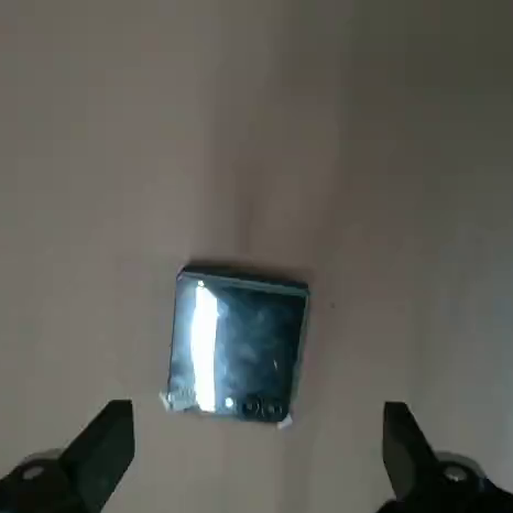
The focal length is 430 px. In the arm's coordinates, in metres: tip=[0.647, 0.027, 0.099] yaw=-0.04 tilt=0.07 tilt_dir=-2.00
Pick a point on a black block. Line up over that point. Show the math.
Black block: pixel (238, 345)
Spot straight below the gripper: (275, 331)
Error right in the image ≈ -0.021 m
Error up in the image ≈ -0.009 m
Image right, in the arm's axes = (cos(yaw), sin(yaw)) = (cos(-0.04), sin(-0.04)) = (0.999, -0.040)
Image up, in the arm's axes = (-sin(yaw), cos(yaw)) = (0.040, 0.999)
Move = error right * image right + error up * image up = -0.021 * (0.999, -0.040) + (-0.009) * (0.040, 0.999) = (-0.021, -0.008) m
Goal = tip + move = (0.647, 0.027) + (-0.021, -0.008) = (0.626, 0.019) m
Length of the move = sqrt((-0.021)^2 + (-0.008)^2) = 0.022 m
Already lined up (within 0.02 m)? 0.022 >= 0.02, so no
